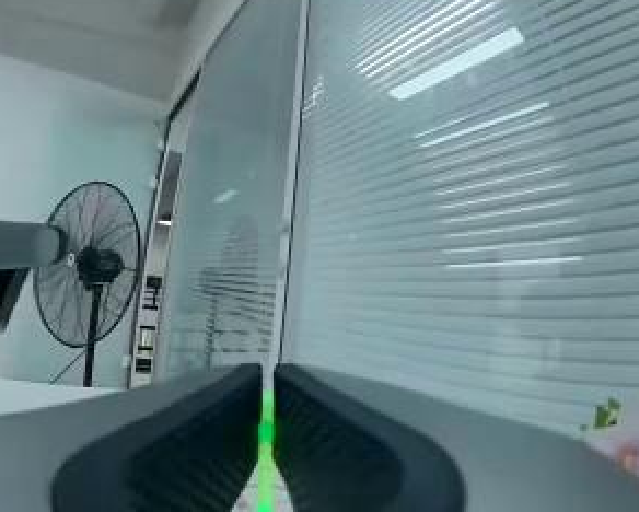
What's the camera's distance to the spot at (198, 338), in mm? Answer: It's roughly 1125 mm from the lens.
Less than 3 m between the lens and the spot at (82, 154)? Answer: Yep
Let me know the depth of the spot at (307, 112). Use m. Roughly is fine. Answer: About 0.76 m from the camera.
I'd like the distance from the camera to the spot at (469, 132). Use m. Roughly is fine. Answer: 0.45 m from the camera.
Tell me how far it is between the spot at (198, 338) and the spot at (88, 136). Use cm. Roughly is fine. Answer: 200 cm or so.
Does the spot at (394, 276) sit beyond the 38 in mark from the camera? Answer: Nope
